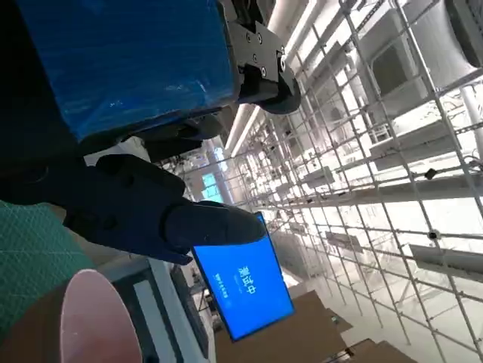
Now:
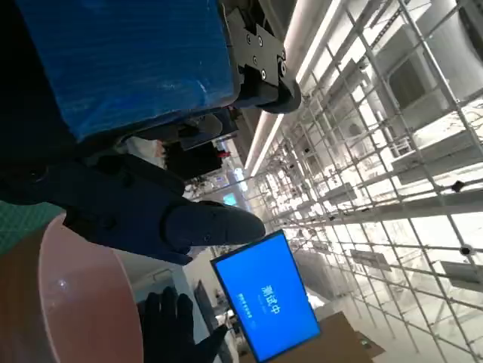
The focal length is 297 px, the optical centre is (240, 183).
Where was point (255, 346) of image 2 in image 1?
[230, 324]
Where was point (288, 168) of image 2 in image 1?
[269, 149]
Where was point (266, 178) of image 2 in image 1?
[247, 159]
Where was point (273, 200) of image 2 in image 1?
[253, 181]
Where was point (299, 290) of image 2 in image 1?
[276, 272]
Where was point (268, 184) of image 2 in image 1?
[248, 165]
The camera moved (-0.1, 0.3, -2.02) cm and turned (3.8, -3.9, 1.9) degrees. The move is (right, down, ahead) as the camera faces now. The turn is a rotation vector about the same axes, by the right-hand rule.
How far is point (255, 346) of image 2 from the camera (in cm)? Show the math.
Same point in image 1: (230, 324)
Lens distortion: small
Without the rotation = (230, 324) rotated by (-3.8, 3.9, -1.9) degrees = (255, 349)
Shift in y = 349 − 346 = 3 px, too small to triangulate
Estimated depth ≈ 129.3 cm
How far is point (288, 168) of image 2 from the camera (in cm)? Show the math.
Same point in image 1: (269, 149)
Lens distortion: small
Without the rotation = (269, 149) rotated by (-3.8, 3.9, -1.9) degrees = (289, 167)
Shift in x = 289 − 288 = 1 px, too small to triangulate
Estimated depth ≈ 606.2 cm
